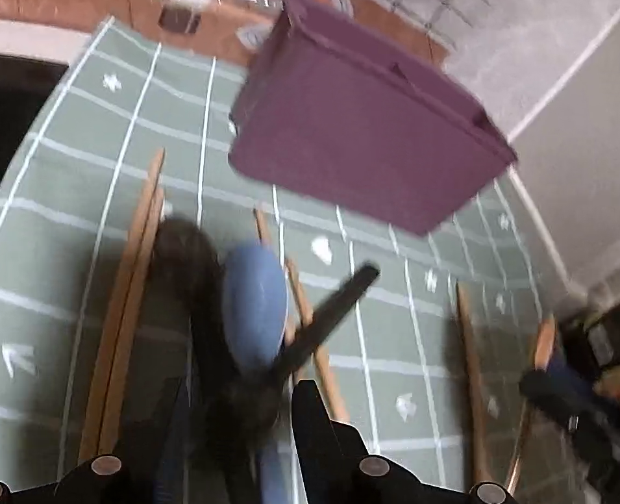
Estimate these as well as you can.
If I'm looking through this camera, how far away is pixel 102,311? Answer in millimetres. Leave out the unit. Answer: 152
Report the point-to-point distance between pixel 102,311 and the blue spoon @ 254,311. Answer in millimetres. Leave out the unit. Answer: 68
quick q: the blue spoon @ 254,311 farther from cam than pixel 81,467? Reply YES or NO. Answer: YES
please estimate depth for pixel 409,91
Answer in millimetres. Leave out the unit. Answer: 207
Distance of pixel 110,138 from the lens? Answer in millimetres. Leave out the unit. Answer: 208
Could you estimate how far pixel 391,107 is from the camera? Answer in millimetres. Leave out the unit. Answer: 216
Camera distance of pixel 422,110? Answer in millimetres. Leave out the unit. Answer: 219
